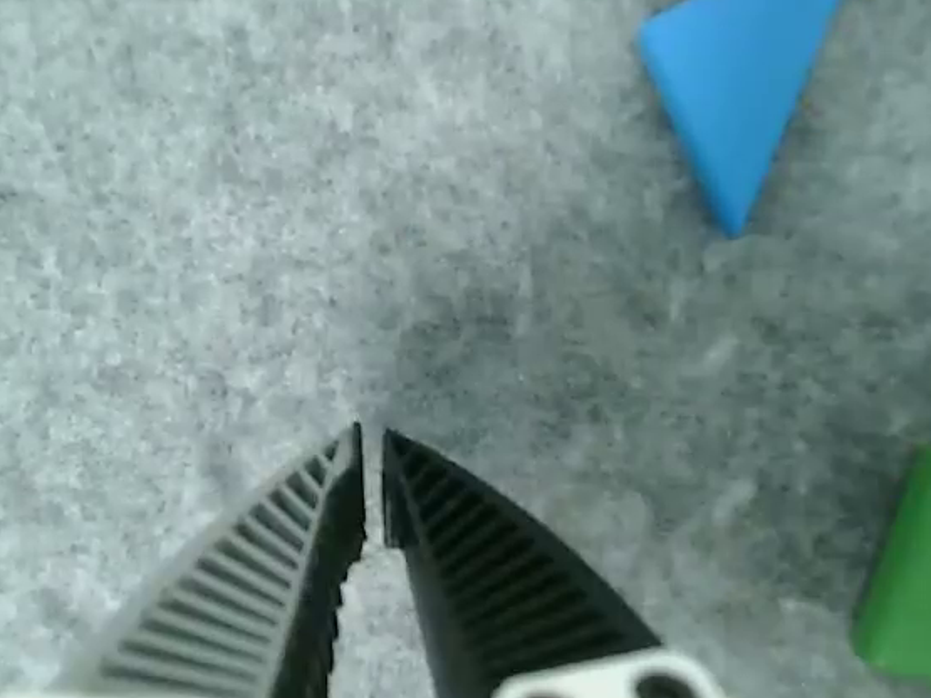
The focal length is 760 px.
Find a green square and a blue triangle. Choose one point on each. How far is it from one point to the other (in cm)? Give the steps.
Green square: pixel (921, 616), depth ≈ 11.2 cm
Blue triangle: pixel (727, 57), depth ≈ 10.8 cm
Offset across the image ≈ 8.6 cm
Depth offset = 11.2 − 10.8 = 0.4 cm
Straight-line distance = √(offset across the image² + depth offset²) = √(8.6² + 0.4²) = 8.6 cm
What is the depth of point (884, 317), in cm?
11.8
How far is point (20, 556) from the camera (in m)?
0.146
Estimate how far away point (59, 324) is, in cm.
13.8
